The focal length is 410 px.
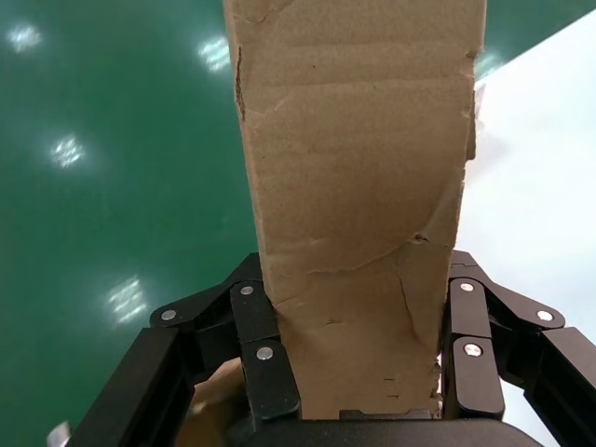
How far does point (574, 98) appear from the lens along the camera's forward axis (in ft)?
2.02

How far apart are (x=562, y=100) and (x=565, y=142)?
0.239ft

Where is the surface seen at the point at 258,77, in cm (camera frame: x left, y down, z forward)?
(0.9, -3.3, 9.3)

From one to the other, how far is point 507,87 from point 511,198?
7.46 inches

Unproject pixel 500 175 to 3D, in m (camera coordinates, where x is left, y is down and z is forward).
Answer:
(-0.325, -0.077, 0.623)

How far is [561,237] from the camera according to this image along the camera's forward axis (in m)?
0.58

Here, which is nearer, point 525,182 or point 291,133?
point 291,133

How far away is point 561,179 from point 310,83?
0.65 meters

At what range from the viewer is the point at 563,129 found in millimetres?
610

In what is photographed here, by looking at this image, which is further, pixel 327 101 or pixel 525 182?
pixel 525 182

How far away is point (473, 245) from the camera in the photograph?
0.61 meters

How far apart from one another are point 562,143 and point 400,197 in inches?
25.60

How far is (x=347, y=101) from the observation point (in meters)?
0.09

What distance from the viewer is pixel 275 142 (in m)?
0.10

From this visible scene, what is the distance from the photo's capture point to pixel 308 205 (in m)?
0.10

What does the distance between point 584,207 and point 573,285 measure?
122 mm

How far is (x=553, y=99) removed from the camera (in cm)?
62.2

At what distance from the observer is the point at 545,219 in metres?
0.59

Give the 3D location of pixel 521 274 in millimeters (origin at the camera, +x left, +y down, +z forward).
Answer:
(-340, 77, 588)

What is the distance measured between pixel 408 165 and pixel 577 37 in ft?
2.44
